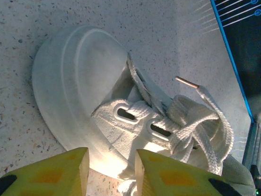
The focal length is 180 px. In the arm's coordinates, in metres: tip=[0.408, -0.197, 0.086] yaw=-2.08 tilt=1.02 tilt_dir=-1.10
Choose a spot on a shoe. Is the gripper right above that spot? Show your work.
Shoe: pixel (81, 82)
Spot straight below the gripper: (49, 155)
Error right in the image ≈ -0.004 m
Error up in the image ≈ 0.048 m
Image right, in the arm's axes = (cos(yaw), sin(yaw)) = (cos(-2.08), sin(-2.08)) = (-0.487, -0.873)
Image up, in the arm's axes = (-sin(yaw), cos(yaw)) = (0.873, -0.487)
Move = error right · image right + error up · image up = -0.004 · (-0.487, -0.873) + 0.048 · (0.873, -0.487) = (0.044, -0.020) m
New position = tip + move = (0.408, -0.197) + (0.044, -0.020) = (0.452, -0.217) m
Distance to move = √(0.044² + (-0.020)²) = 0.048 m
Lined up (within 0.02 m)? 0.048 ≥ 0.02, so no
